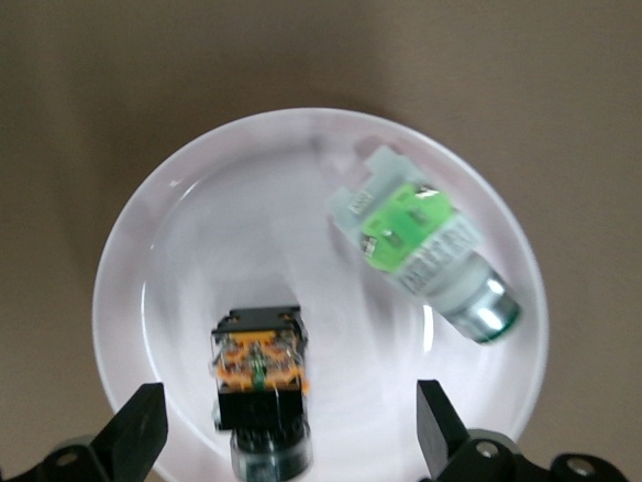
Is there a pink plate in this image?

yes

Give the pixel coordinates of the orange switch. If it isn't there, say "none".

<258, 379>

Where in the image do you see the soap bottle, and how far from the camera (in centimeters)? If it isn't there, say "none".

none

